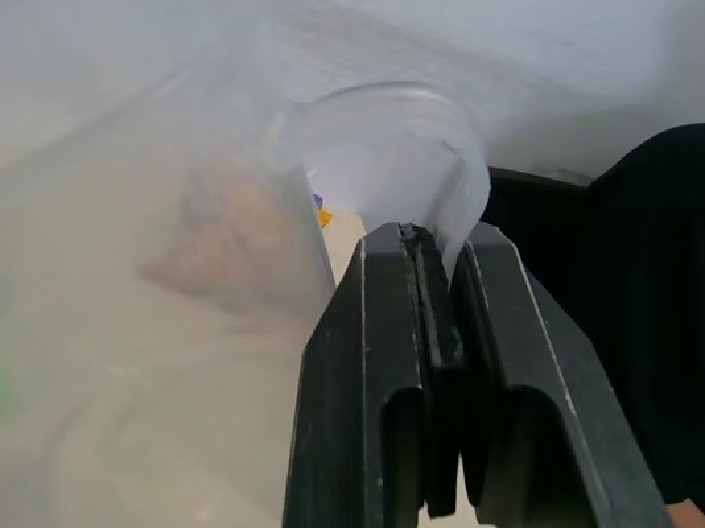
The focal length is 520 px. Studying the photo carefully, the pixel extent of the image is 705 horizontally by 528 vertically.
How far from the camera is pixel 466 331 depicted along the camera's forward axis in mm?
65

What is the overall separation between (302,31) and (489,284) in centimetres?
50.0

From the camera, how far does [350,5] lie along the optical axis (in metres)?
0.502

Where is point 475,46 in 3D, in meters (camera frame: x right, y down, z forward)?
(0.136, -0.239, 0.557)

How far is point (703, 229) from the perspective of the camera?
473mm

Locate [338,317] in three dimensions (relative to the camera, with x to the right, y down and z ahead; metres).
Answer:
(-0.002, 0.007, 0.066)

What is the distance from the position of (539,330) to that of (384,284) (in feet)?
0.065

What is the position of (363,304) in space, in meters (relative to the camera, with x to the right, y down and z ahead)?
(0.001, 0.005, 0.066)

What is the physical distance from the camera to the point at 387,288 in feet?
0.219

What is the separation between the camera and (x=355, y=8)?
19.85 inches

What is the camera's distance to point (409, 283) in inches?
2.71

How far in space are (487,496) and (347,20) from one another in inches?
20.55

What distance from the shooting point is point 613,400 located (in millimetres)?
60

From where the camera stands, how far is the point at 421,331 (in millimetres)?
64

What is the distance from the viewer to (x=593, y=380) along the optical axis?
2.38 inches
